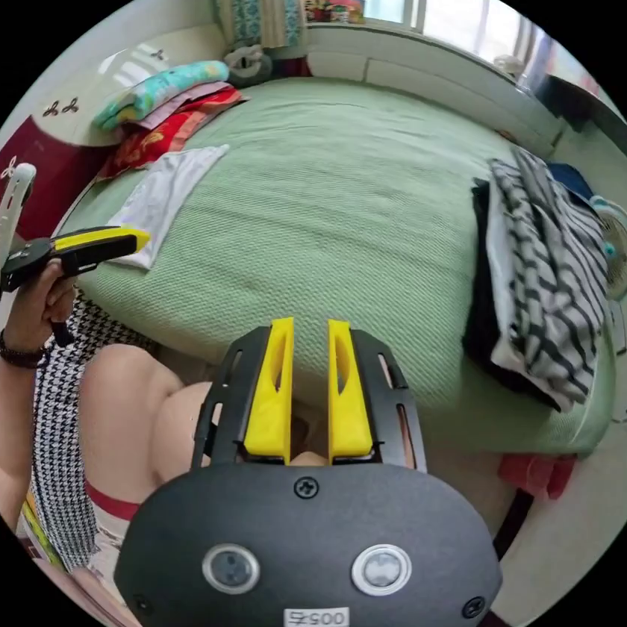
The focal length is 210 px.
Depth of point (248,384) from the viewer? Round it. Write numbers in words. Eight centimetres.
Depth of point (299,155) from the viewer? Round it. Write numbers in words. Thirty-five centimetres.
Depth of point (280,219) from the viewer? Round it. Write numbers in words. Twenty-nine centimetres.
